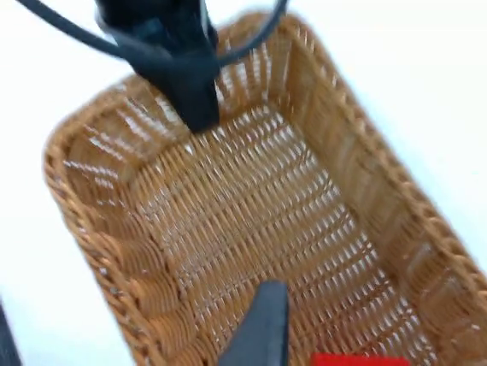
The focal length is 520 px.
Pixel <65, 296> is 0.0 centimeters above the tabletop.
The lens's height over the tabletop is 40.9 centimeters.
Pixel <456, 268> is 10.8 centimeters above the tabletop.
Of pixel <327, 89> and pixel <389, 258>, pixel <389, 258> is lower.
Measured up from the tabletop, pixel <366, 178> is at 7.0 centimeters.
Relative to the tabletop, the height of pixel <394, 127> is 0.0 centimeters.
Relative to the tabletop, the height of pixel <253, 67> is 6.3 centimeters.
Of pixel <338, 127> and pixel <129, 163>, pixel <338, 127> is higher.
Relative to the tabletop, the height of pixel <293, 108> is 2.9 centimeters.
